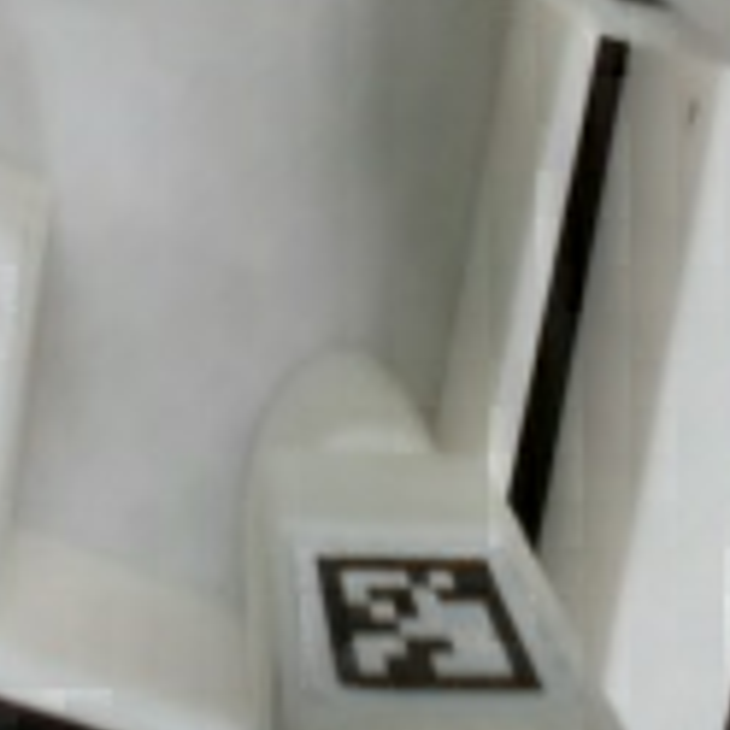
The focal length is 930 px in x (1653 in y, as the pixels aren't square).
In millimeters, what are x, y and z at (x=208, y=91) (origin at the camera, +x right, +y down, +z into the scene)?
(-24, -23, 141)

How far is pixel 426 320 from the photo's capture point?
0.152 m

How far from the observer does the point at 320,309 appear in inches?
5.86

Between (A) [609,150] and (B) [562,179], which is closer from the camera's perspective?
(B) [562,179]

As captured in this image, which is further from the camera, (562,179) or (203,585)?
(203,585)

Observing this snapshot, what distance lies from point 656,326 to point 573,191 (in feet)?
0.077

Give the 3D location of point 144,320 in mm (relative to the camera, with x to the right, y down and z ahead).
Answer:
(-34, -4, 145)

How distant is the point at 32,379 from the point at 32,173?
1.8 centimetres

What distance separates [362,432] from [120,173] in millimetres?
44

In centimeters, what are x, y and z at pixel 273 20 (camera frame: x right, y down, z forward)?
(-1.4, -2.9, 14.2)

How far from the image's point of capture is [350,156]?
146mm

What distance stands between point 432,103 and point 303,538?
0.185 ft

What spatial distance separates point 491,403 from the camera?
0.429ft

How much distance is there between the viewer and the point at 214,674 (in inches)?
5.37

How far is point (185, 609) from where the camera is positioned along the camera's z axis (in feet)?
0.480

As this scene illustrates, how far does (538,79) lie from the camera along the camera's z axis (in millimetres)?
130

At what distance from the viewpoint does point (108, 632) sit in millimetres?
133

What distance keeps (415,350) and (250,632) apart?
3.7 centimetres

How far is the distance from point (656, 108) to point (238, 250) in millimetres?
65

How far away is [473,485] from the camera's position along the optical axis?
0.398ft
